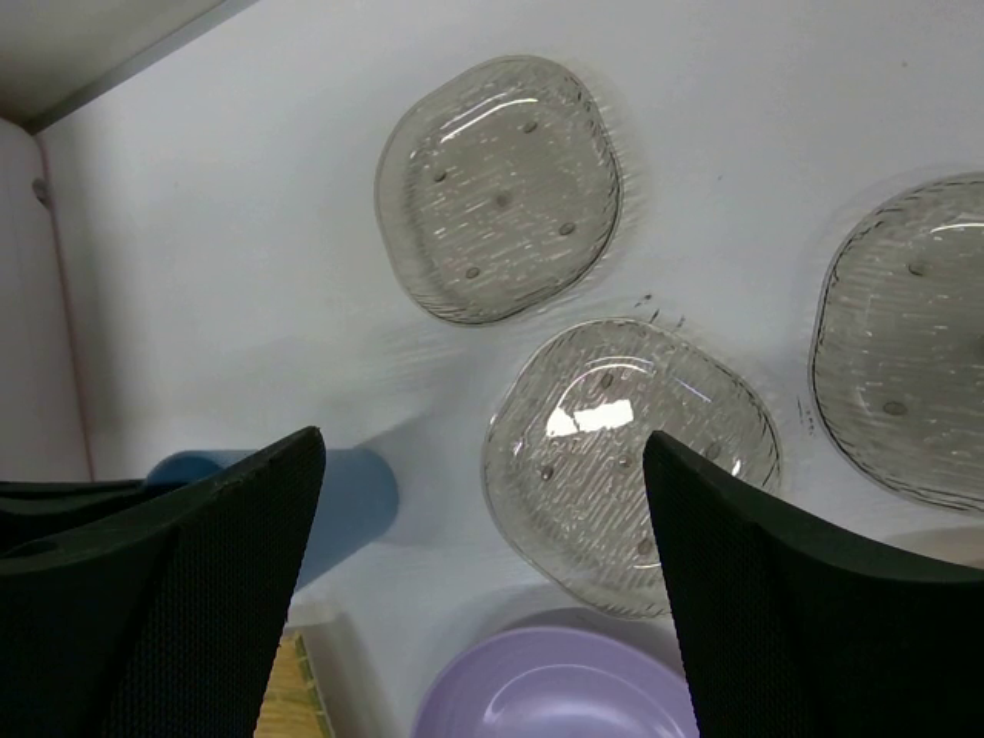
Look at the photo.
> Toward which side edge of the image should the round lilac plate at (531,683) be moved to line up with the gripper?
Left
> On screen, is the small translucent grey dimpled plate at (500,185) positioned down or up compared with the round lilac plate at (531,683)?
Up
